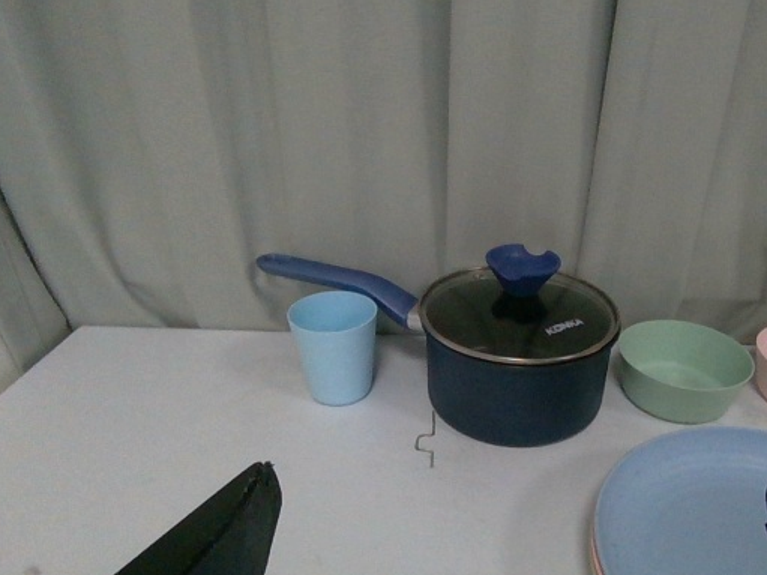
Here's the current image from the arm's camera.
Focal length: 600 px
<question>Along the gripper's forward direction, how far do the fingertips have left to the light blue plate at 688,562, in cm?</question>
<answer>18.7</answer>
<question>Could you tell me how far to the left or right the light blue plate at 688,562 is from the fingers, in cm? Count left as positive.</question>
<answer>-14.3</answer>
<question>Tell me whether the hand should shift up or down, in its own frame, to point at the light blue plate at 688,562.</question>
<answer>down</answer>
